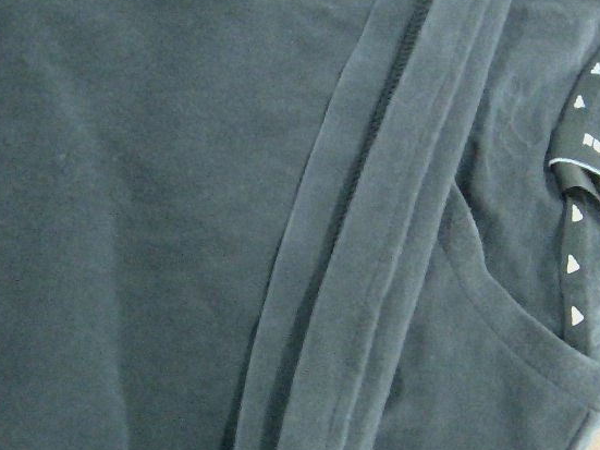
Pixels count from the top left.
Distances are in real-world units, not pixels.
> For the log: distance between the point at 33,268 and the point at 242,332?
Estimated: 6.3 cm.
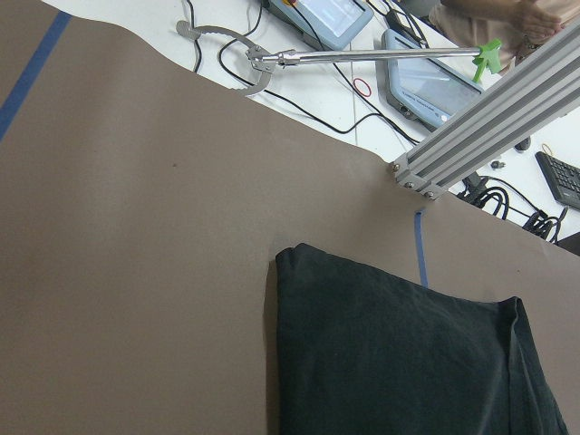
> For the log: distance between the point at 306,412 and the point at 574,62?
Estimated: 35.4 cm.
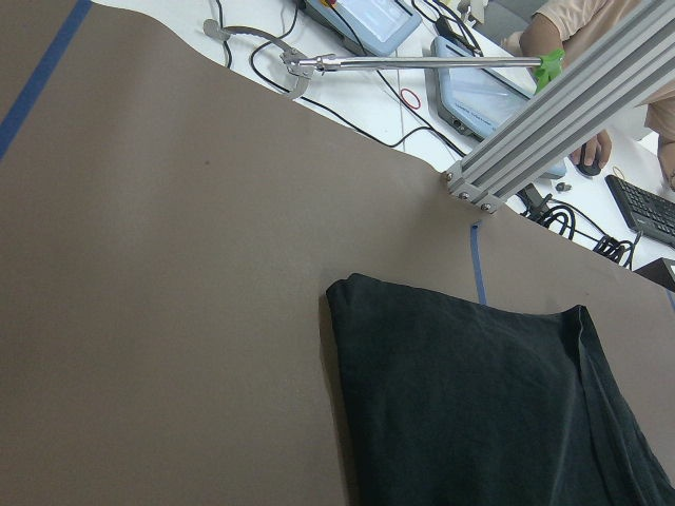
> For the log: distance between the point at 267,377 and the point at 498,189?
Estimated: 32.5 cm.
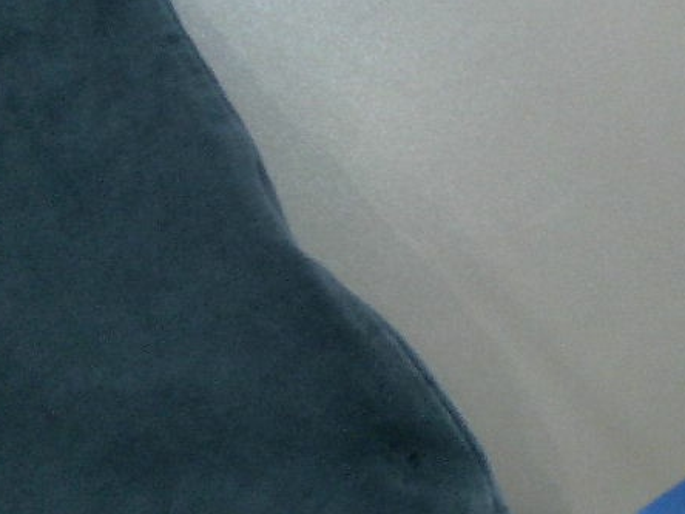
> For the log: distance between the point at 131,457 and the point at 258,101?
Estimated: 10.1 cm.
